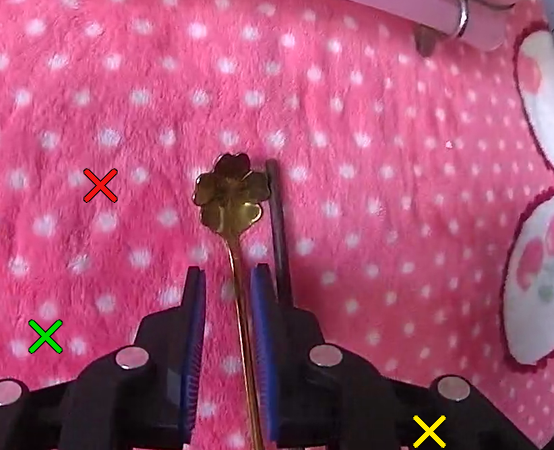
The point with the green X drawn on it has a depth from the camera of 11.7 centimeters.
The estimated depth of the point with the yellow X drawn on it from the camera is 7.2 centimeters.
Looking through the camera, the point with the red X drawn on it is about 12.6 centimeters away.
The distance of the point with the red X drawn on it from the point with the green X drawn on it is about 5.4 centimeters.
